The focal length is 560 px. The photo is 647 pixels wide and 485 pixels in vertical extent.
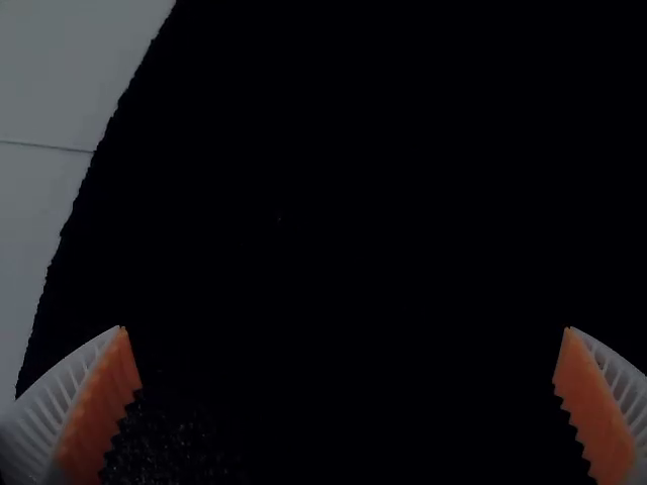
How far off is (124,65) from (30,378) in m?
0.19

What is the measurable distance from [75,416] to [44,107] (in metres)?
0.26

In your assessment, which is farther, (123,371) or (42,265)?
(42,265)

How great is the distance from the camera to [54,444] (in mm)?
86

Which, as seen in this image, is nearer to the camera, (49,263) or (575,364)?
(575,364)

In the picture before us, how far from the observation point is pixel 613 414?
3.79 inches

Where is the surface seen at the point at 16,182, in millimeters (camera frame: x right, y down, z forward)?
(-195, -41, 264)

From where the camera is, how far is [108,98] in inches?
11.20

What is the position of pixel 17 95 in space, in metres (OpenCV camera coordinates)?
(-0.220, -0.103, 0.286)

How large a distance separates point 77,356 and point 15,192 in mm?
210

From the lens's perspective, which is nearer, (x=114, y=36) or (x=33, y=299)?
(x=33, y=299)

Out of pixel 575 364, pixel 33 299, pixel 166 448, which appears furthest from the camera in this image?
pixel 33 299

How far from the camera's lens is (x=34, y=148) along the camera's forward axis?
27.2 cm

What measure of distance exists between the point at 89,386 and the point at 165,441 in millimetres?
112

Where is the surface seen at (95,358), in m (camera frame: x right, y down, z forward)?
(-0.058, 0.024, 0.111)

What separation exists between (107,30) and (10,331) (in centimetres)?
20.0

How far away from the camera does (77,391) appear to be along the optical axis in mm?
100

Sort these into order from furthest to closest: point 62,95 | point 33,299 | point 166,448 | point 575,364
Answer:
point 62,95, point 33,299, point 166,448, point 575,364

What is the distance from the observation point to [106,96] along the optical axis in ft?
0.94

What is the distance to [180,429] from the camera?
205 millimetres

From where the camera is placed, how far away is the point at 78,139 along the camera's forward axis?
27.4 centimetres

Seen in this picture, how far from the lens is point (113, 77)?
0.952 feet

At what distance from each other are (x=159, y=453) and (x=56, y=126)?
0.20 meters
